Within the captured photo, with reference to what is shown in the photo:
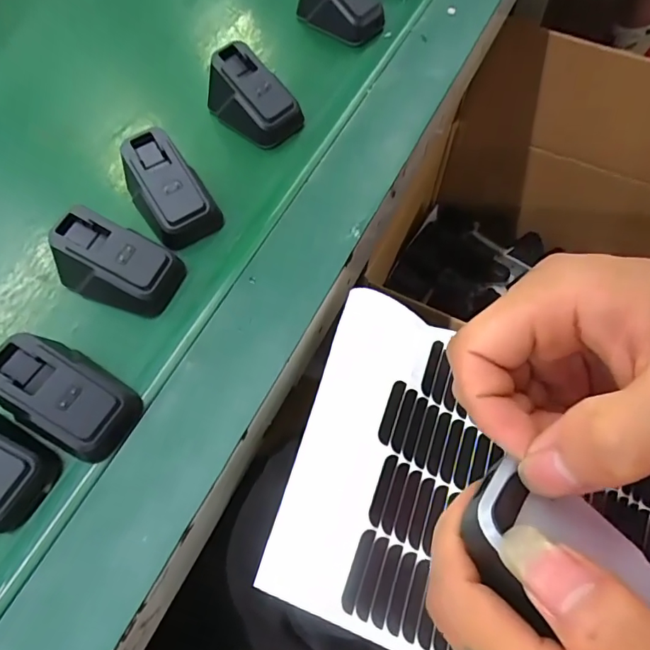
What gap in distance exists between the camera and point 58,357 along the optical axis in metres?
0.241

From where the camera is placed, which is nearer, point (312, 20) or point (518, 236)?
point (312, 20)

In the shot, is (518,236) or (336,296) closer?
(336,296)

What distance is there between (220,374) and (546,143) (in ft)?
2.320

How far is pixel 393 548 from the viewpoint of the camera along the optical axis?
24.0 centimetres

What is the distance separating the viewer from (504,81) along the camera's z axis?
68.7cm

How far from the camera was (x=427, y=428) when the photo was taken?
27.6cm

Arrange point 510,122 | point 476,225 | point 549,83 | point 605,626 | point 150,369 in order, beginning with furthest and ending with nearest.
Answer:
1. point 476,225
2. point 510,122
3. point 549,83
4. point 150,369
5. point 605,626

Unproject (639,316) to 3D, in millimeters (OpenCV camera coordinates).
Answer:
(94, -3, 145)

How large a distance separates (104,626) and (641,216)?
0.897 metres

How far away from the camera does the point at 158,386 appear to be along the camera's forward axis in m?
0.270

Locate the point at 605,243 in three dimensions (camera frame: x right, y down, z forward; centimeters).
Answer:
(50.1, -14.6, 86.8)

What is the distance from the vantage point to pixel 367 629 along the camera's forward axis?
22.2 cm

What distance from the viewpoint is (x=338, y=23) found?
38.6cm

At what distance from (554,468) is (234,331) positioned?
0.594 ft

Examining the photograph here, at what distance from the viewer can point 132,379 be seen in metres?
0.273

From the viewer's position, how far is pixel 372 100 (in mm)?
338

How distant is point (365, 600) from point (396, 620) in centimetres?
2.0

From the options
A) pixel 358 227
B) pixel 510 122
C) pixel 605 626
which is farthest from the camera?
pixel 510 122

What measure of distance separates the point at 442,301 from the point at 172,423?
71.0cm

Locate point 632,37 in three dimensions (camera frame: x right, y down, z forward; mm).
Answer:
(770, -720, 1217)

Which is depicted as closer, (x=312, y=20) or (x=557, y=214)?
(x=312, y=20)

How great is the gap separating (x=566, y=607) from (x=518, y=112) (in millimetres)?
755
